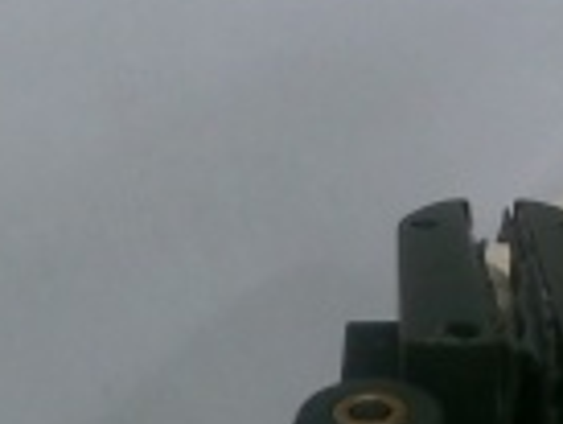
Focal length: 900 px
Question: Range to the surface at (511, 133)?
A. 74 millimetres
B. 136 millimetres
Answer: B.

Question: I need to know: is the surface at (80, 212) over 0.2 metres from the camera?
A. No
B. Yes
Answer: A.

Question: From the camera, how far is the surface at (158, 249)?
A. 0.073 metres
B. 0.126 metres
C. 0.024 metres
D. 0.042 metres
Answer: B.

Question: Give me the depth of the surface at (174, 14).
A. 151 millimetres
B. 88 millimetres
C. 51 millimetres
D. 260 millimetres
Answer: A.

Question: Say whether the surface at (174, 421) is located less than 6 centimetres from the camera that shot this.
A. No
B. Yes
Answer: A.

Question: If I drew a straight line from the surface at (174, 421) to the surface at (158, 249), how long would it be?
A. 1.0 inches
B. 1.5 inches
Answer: A.

